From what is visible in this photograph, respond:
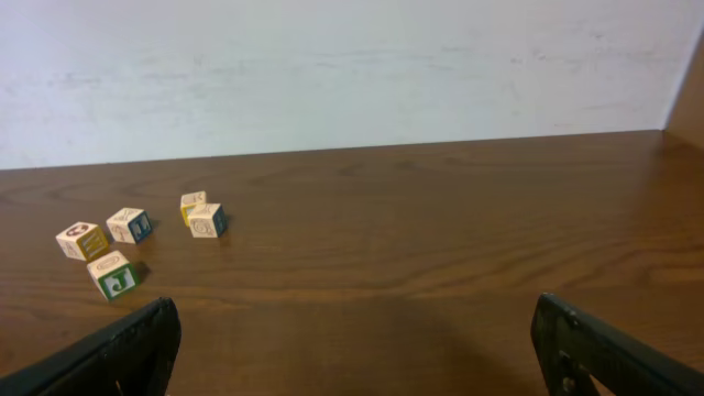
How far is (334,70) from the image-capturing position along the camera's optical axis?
0.544 meters

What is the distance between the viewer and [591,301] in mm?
307

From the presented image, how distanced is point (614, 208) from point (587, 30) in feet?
0.928

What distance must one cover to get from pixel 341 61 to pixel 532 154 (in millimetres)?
335

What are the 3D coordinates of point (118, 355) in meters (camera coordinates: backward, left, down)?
(-0.070, 0.046, 0.032)

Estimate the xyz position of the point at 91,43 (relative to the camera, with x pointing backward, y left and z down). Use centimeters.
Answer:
(-51.8, 37.7, -22.5)

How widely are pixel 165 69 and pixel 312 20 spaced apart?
237 millimetres

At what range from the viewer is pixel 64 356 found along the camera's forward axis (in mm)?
63

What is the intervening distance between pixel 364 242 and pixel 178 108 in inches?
15.30

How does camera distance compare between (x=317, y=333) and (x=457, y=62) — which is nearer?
(x=317, y=333)

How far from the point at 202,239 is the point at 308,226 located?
123 millimetres

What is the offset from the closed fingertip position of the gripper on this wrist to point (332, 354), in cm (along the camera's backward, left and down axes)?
(-18.2, 1.2, 8.8)

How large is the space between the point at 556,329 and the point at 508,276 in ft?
0.911

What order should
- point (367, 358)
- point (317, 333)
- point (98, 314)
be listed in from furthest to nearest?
point (98, 314) > point (317, 333) > point (367, 358)

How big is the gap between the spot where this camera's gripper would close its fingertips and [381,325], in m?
0.218

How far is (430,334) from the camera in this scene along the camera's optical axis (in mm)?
288

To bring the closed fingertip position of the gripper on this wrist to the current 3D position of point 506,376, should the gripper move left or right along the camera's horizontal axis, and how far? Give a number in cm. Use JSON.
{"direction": "right", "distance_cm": 11.3}

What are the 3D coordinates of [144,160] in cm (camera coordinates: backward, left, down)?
(-61.6, 35.4, -6.4)

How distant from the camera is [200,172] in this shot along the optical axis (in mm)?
569

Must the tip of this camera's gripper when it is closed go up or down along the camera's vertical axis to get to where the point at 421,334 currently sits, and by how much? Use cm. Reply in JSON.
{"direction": "down", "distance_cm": 7.7}

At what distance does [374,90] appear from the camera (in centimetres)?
56.2

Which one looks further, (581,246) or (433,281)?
(581,246)

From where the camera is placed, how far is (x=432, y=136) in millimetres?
606

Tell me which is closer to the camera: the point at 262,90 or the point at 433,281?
the point at 433,281

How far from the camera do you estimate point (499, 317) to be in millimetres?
298

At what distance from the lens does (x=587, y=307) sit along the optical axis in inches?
11.90

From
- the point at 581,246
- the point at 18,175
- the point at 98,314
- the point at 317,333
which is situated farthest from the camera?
the point at 18,175
